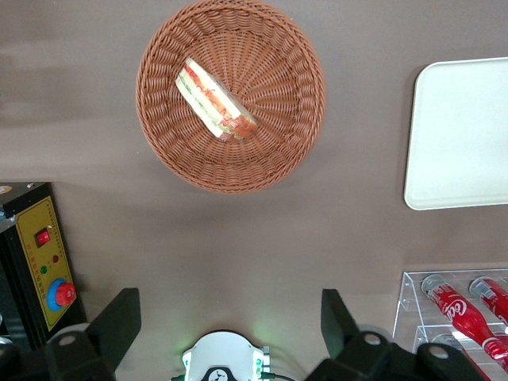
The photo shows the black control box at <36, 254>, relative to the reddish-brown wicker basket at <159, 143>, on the left.
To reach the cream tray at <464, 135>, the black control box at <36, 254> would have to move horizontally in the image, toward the right.
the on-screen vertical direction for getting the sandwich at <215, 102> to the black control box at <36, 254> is down
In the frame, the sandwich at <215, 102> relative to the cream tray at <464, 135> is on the left.
